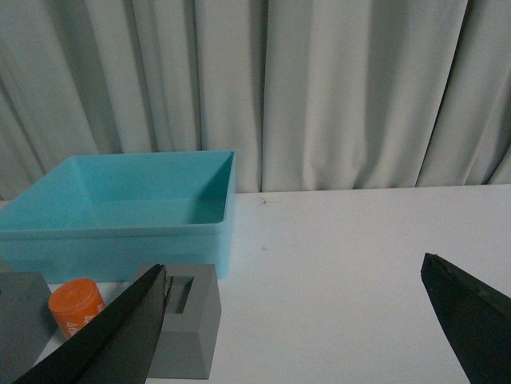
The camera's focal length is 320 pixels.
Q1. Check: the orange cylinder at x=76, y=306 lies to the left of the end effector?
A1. Yes

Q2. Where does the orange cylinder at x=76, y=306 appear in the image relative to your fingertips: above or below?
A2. Below

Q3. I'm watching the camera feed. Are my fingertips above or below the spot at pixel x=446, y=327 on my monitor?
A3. Above

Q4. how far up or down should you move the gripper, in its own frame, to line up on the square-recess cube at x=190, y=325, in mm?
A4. 183 mm down

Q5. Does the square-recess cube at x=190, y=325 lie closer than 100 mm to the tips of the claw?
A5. No

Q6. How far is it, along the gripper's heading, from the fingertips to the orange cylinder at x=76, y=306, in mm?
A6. 143 mm

